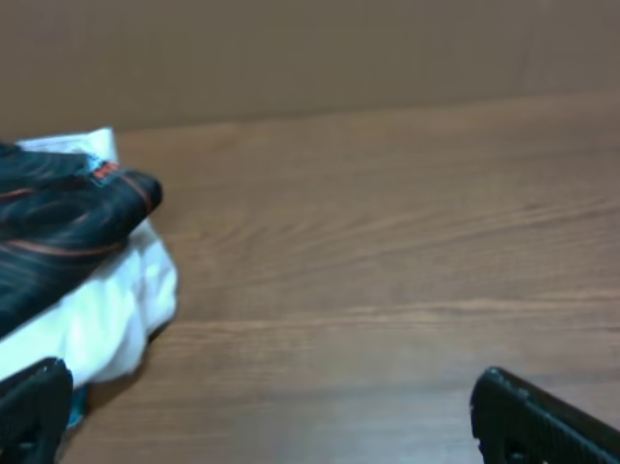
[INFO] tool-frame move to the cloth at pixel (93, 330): 13.0 cm to the left, 12.3 cm down and 17.0 cm forward
